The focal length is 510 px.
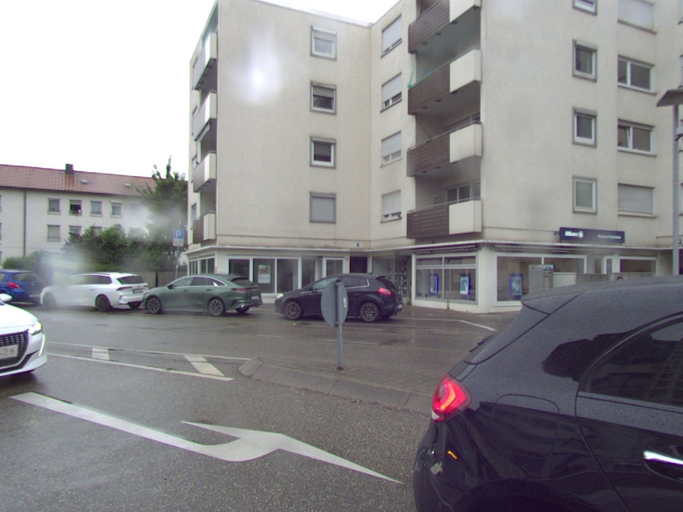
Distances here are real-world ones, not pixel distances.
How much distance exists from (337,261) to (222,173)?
24.7 ft

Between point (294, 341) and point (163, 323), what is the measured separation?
5.92m

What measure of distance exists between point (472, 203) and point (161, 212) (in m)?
26.0

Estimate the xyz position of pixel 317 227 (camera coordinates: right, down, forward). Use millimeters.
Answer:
(-1192, -1410, 25676)

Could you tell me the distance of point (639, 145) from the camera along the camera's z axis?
2377cm

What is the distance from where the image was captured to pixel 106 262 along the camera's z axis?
36.3 m

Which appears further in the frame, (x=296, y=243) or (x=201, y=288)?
(x=296, y=243)

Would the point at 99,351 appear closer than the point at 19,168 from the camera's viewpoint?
Yes

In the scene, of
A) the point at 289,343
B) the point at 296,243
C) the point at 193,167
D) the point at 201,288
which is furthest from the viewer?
the point at 193,167

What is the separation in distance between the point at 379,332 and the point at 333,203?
1391 cm

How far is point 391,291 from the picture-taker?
15362 millimetres

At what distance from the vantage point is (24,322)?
6.77 m

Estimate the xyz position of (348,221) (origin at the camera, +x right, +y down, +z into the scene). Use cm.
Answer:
(39, -177, 2648)

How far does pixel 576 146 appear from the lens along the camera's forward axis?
20.8 meters

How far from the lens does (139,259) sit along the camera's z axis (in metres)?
36.5

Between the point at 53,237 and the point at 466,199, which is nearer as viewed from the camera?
the point at 466,199

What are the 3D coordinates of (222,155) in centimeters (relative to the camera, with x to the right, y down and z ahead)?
(-555, -453, 2380)

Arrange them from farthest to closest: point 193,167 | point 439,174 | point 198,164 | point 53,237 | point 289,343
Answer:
1. point 53,237
2. point 193,167
3. point 198,164
4. point 439,174
5. point 289,343

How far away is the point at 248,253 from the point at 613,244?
16245 millimetres

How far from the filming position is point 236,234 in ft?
78.5

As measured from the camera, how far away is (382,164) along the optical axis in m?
26.0

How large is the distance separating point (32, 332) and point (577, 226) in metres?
19.6

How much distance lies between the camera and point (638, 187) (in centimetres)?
2252
